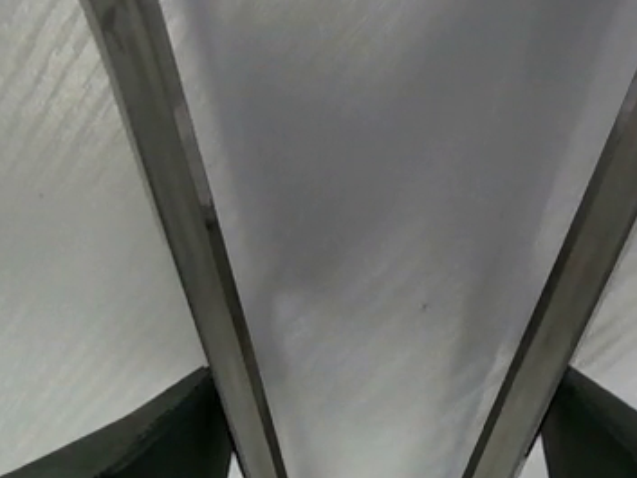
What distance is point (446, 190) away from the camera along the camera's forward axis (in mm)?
129

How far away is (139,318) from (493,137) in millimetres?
78

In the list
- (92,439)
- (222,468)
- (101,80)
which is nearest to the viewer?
(92,439)

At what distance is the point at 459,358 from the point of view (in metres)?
0.145

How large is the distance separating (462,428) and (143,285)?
0.075m

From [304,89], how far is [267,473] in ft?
0.287

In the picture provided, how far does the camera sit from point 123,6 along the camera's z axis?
119mm

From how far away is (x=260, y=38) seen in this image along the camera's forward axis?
120 mm

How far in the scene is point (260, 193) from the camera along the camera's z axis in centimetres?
13.2

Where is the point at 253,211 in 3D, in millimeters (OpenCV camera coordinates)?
(-12, -5, 134)

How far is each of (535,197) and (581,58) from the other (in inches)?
1.02

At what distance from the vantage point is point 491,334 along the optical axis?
0.142 m

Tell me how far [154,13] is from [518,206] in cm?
7.1

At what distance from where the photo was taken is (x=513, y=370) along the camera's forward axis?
14.6cm

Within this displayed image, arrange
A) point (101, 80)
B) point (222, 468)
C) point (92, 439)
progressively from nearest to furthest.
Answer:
1. point (92, 439)
2. point (101, 80)
3. point (222, 468)

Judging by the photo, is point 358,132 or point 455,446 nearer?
point 358,132

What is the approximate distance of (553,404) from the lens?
0.139m

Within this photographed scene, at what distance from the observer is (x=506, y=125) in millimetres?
123

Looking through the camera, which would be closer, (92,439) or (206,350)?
(92,439)

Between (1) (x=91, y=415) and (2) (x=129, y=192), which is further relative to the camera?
(1) (x=91, y=415)

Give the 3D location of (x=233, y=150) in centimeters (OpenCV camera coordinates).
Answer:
(-1.5, -1.5, 12.9)

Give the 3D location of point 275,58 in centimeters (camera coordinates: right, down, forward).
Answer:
(-0.7, -3.0, 12.1)

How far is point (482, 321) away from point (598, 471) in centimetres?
4.1
